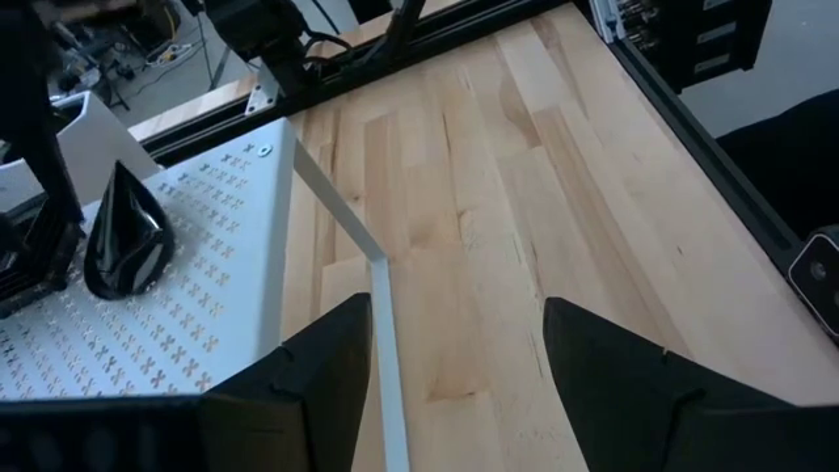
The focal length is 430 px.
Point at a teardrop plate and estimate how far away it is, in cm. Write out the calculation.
Pixel: (125, 236)
Edges: (111, 299), (150, 192)
Apparent size = √((150 - 111)² + (299 - 192)²) = 114 px
True size ≈ 5.8 cm
Depth = focal length · true size / apparent size = 430 · 5.8 / 114 = 21.9 cm
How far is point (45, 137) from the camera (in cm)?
17.5
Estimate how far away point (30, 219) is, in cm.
23.2
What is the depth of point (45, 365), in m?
0.201
